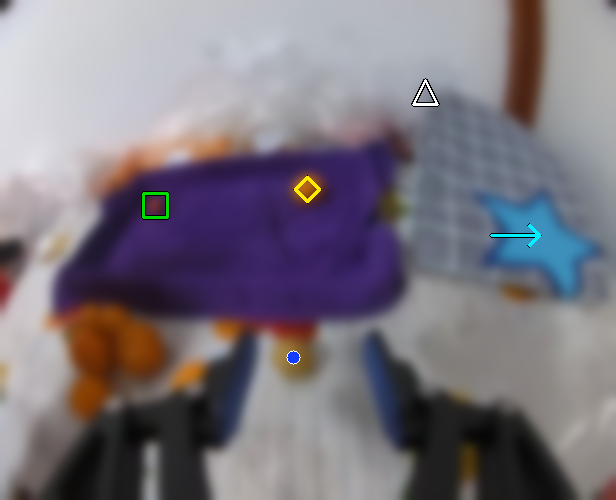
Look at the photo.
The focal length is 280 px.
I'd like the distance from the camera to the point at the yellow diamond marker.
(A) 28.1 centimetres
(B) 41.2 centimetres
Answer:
(A)
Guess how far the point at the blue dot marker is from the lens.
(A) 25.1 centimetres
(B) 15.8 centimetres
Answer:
(B)
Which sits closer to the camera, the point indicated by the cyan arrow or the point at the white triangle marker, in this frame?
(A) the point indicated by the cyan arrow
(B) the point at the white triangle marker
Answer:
(A)
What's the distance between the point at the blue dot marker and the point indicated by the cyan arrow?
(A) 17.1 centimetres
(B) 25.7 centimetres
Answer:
(B)
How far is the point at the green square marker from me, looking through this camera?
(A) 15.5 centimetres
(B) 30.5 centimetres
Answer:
(B)
